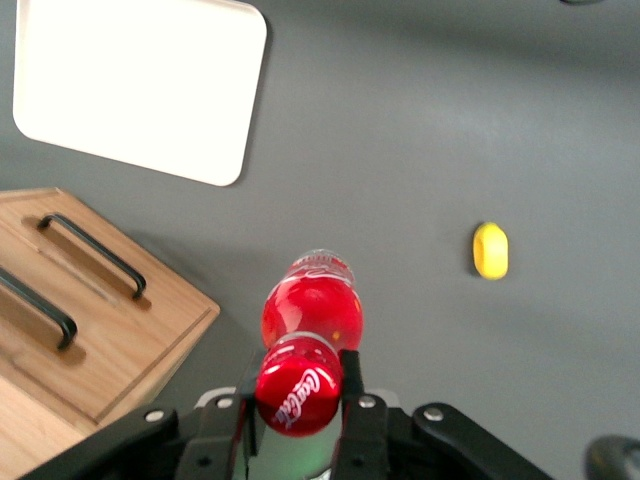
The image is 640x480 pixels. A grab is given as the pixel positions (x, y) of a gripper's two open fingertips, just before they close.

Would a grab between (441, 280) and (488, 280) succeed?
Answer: No

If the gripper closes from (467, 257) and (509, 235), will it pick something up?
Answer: Yes

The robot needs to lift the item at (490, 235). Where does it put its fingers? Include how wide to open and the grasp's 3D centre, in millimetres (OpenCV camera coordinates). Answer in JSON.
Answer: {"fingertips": [[463, 238], [512, 260]], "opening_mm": 85, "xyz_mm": [254, 14, 598]}

